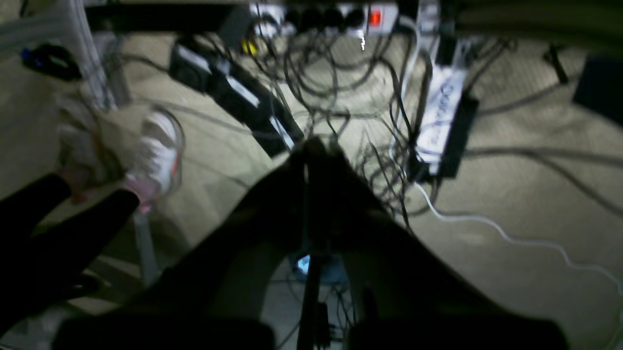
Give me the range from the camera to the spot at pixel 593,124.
About 46.5cm.
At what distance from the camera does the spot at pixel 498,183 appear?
It's 56.2cm away.
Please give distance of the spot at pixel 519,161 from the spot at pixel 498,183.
That's roughly 6.0cm.
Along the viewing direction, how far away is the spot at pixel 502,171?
The depth is 54.7cm.
